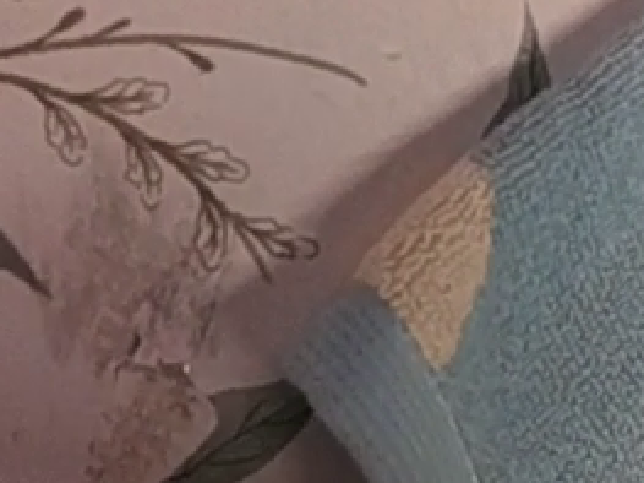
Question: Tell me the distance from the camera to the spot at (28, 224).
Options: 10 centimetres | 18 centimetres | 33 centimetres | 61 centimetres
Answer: 10 centimetres

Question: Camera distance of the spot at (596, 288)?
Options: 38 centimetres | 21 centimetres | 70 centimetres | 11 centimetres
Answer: 11 centimetres

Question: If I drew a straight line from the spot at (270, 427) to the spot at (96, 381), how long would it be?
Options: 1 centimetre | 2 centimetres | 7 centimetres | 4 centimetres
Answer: 2 centimetres

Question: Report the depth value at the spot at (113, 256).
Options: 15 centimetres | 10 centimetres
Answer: 10 centimetres

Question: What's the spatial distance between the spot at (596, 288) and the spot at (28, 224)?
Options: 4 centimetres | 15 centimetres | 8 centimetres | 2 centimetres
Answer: 8 centimetres

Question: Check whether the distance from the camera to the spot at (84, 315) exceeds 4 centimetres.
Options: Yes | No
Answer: Yes

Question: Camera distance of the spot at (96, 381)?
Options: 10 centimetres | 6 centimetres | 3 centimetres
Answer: 10 centimetres

